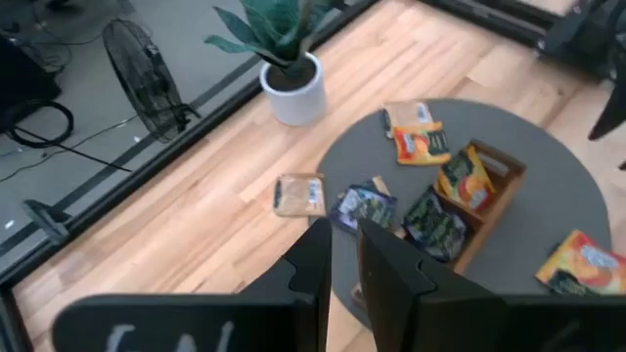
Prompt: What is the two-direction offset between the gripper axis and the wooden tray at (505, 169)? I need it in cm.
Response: To line the gripper up with the wooden tray at (505, 169) in its own frame, it should move 22.2 centimeters right and 6.6 centimeters down.

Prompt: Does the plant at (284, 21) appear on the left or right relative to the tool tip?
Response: To line up with the plant at (284, 21), the gripper must shift left.

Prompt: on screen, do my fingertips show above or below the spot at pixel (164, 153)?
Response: The fingertips appear below the spot at pixel (164, 153) in the photo.

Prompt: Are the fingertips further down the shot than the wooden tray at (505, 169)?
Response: Yes.

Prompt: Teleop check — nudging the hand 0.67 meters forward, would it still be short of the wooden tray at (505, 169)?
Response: No.

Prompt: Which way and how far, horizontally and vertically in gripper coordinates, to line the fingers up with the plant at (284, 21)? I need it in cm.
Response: To center the plant at (284, 21) on the tool axis, the gripper moves 5.1 centimeters left and 10.7 centimeters up.

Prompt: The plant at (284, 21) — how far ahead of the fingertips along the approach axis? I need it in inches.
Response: Along the gripper's pointing direction, the plant at (284, 21) lies ahead of the fingertips by 13.7 inches.

